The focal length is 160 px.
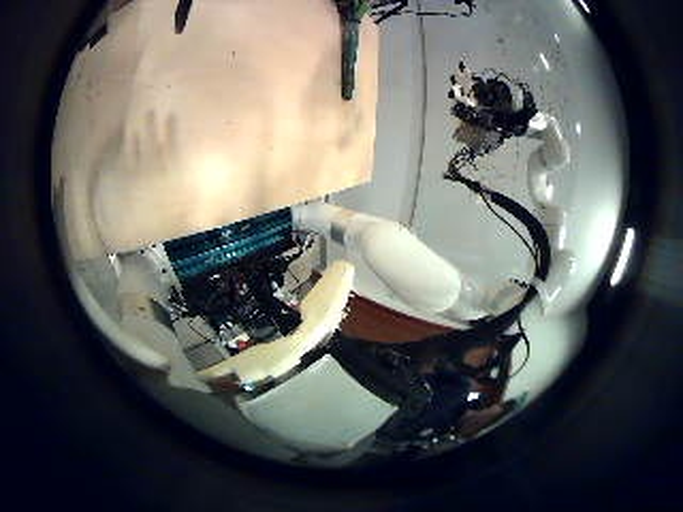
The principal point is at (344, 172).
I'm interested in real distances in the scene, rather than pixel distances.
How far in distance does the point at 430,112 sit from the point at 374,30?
654 millimetres

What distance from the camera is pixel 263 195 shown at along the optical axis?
313mm

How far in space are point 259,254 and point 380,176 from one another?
3.436ft

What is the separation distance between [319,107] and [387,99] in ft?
3.05

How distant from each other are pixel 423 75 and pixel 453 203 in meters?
0.93

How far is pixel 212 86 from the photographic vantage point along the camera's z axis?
0.19 metres

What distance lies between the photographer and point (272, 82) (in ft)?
0.93

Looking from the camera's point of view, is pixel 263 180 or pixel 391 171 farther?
pixel 391 171

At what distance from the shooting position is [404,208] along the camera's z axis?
117.7 cm

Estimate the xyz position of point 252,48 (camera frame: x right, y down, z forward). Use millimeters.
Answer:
(-171, -235, 228)

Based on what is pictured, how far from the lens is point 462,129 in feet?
0.83

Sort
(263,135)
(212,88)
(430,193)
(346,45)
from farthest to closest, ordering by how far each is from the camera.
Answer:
(430,193), (346,45), (263,135), (212,88)

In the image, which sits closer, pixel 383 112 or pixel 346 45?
pixel 346 45

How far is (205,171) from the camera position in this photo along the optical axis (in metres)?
0.21

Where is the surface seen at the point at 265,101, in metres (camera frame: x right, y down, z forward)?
(-0.154, -0.141, 0.283)

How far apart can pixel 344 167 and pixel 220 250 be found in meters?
0.44

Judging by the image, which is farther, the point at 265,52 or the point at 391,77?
the point at 391,77

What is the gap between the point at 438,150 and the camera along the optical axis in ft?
3.29

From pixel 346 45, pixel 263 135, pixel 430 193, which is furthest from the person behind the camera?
pixel 430 193

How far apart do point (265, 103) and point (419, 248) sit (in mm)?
394

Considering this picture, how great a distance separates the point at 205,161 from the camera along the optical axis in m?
0.21

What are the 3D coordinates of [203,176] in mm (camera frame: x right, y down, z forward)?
(-227, 5, 209)

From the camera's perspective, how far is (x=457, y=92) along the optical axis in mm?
247
